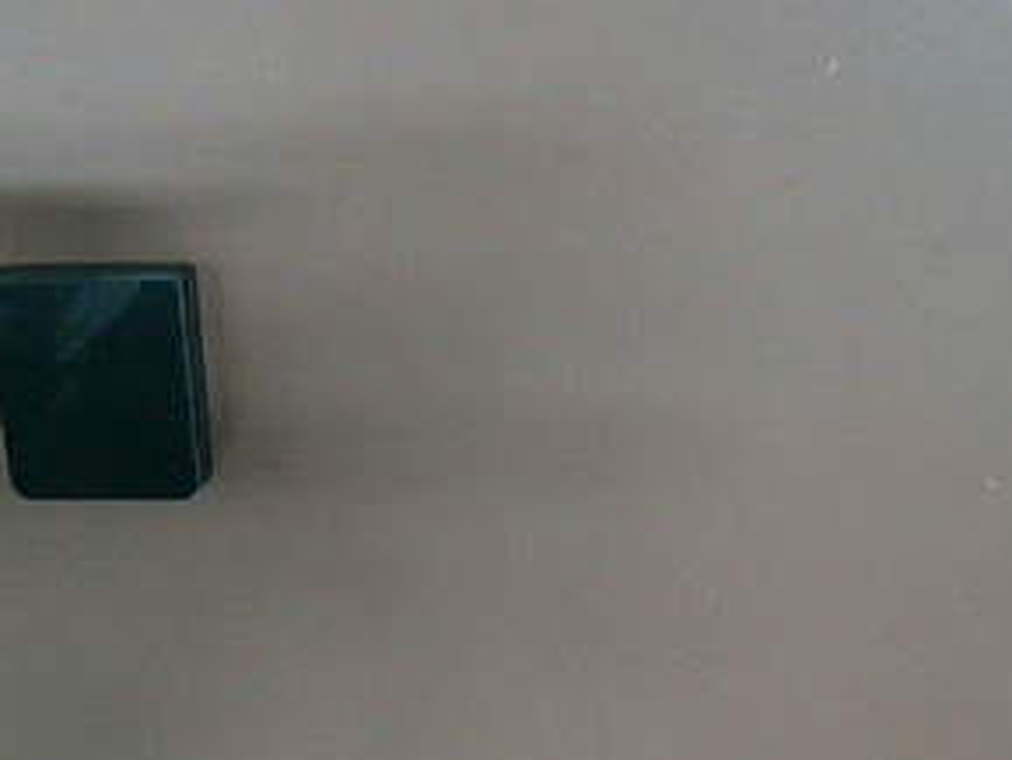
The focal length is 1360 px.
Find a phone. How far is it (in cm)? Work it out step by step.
Location: (96, 344)
Endpoints: (88, 263), (109, 500)
Size in the image = √((109 - 88)² + (500 - 263)²) = 238 px
Real size ≈ 8.5 cm
Distance = focal length × real size / size in the image = 1360 × 8.5 / 238 = 48.6 cm
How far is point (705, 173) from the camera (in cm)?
44.6
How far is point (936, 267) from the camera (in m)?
0.446
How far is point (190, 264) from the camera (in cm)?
46.8
